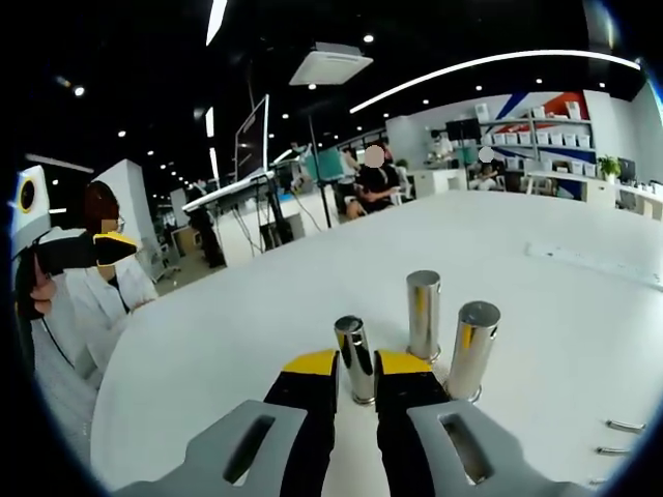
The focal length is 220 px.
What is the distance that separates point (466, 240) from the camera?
1.041 feet

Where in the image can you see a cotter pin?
(618, 425)

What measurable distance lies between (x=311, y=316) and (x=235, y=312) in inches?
4.23

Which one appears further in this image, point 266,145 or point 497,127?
point 497,127

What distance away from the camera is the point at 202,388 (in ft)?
0.413

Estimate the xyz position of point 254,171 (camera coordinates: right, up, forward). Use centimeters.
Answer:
(-27.4, 24.2, 58.4)

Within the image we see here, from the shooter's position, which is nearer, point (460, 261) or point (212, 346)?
point (212, 346)

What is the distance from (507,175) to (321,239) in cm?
428.3

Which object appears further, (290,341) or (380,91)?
(380,91)

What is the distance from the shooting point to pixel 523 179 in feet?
9.151

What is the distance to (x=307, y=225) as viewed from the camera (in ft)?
6.645

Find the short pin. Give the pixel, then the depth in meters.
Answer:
[354, 356], 0.103 meters

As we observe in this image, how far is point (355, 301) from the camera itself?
22.4 centimetres

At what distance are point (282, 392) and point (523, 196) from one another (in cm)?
87.5

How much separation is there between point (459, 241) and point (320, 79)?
11.587 feet

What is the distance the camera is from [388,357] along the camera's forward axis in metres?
0.096

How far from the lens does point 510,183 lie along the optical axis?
3.083 meters

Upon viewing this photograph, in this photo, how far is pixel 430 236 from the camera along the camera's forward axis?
1.210 ft

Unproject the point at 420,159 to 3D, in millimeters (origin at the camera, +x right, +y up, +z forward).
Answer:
(1895, 2382, 5077)
